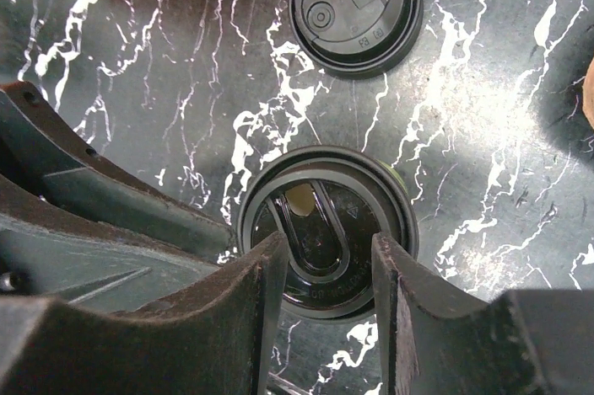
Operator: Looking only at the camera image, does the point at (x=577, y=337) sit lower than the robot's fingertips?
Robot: yes
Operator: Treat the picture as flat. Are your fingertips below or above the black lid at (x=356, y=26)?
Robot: below
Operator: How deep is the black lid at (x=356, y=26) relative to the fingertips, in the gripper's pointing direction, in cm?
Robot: 14.5
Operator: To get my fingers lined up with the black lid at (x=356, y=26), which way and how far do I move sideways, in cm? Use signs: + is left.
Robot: -1.6
